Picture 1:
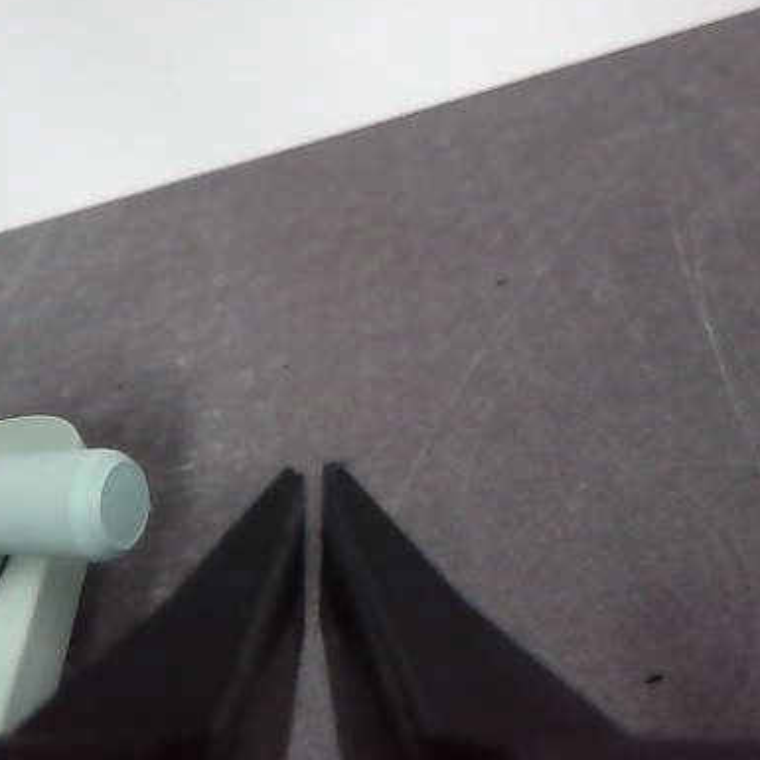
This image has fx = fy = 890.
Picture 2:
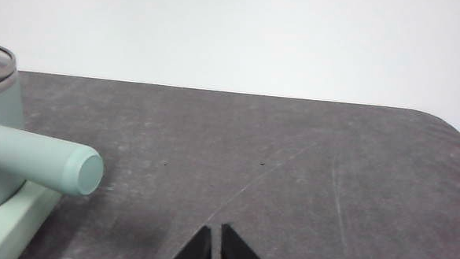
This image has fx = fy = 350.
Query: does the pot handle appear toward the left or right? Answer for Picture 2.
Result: left
